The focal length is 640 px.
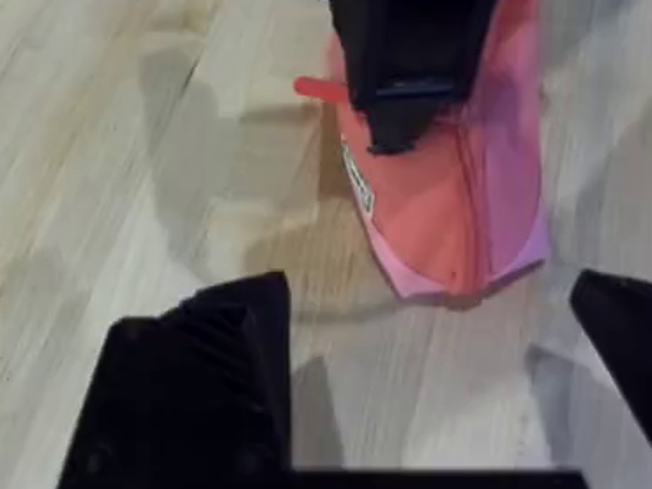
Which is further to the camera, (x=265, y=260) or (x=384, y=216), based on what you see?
(x=265, y=260)

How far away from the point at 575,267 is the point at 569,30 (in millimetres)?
150

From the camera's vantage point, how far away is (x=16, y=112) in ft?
1.358

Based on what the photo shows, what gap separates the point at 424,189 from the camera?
27.1 cm

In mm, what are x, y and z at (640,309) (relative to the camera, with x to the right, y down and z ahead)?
(85, 18, 181)

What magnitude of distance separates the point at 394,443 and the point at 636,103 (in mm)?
224

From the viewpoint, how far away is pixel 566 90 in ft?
1.202

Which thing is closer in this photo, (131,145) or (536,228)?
(536,228)

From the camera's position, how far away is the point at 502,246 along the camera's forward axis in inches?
11.49

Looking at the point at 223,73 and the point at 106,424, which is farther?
the point at 223,73

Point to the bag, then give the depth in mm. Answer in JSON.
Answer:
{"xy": [486, 184], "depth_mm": 269}

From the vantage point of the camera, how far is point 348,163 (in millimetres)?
320

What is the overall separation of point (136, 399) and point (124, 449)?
0.013m

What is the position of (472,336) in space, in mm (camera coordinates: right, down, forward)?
(70, 44, 314)

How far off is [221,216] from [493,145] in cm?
15.9

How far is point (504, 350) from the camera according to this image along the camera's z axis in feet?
1.014

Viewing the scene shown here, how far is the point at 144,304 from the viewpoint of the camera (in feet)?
1.122

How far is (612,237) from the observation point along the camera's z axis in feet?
1.071
